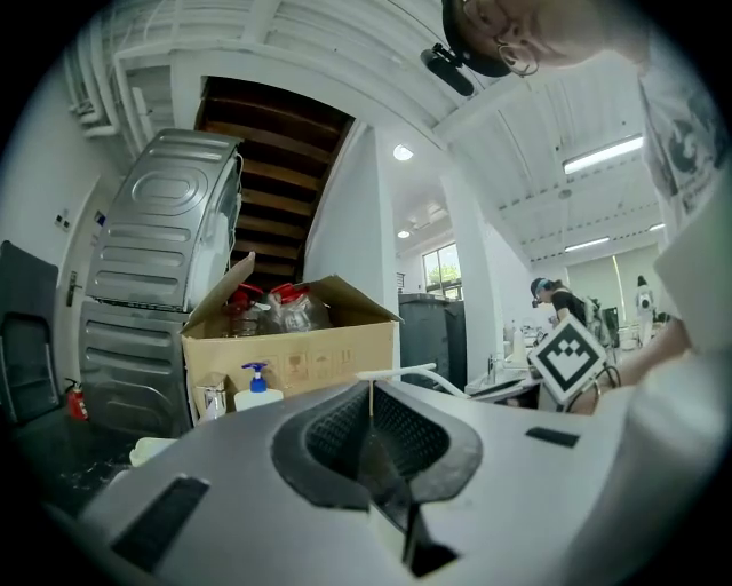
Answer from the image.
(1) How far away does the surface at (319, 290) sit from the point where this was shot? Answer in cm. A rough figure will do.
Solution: About 59 centimeters from the camera.
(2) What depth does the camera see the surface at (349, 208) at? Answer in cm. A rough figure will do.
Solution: Around 126 centimeters.
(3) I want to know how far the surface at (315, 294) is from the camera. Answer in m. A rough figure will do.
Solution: That's 0.68 meters.
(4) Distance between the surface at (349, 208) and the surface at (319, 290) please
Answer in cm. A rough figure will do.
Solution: Roughly 94 centimeters in a straight line.
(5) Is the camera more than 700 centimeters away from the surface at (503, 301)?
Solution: Nope
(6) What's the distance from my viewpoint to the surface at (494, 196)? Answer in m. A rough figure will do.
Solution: Roughly 2.05 meters.
